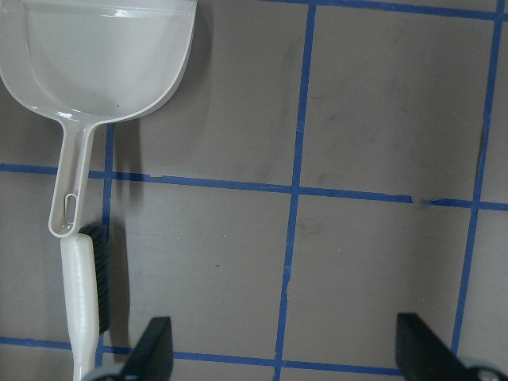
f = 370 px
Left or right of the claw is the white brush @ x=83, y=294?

Pretty sure it's left.

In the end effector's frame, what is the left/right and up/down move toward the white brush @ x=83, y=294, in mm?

The alignment correction needed for the white brush @ x=83, y=294 in the gripper's own frame is 218 mm to the left and 90 mm down.

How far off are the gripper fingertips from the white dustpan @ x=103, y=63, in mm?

About 431 mm.

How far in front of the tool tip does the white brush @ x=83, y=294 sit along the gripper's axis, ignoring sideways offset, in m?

I'd say 0.270 m.

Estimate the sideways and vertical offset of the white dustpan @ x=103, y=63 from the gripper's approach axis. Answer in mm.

Move the gripper 207 mm to the left and 191 mm up.

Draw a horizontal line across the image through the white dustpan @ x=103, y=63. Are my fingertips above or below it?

The fingertips appear below the white dustpan @ x=103, y=63 in the image.

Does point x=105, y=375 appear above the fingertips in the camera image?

No.

